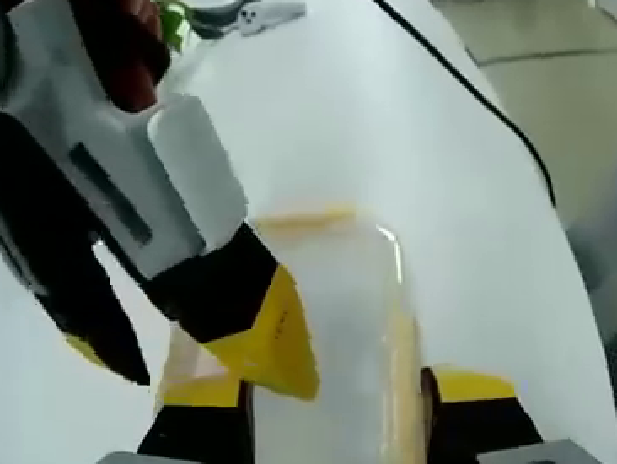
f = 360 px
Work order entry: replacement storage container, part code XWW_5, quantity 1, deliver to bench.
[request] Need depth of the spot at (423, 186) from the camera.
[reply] It's about 26.7 cm away.
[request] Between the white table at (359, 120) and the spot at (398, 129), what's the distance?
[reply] I get 4.4 cm.
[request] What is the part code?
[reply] The part code is XWW_5.
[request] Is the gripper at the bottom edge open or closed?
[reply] It is open, with a wide gap between its fingers.
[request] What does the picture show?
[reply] A clear plastic container sits on a white table between two yellow-tipped black gripper fingers, with another robot gripper reaching over it from the left.
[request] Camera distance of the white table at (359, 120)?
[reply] Roughly 33.9 cm from the viewpoint.
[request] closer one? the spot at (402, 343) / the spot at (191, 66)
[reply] The spot at (402, 343) sits closer.
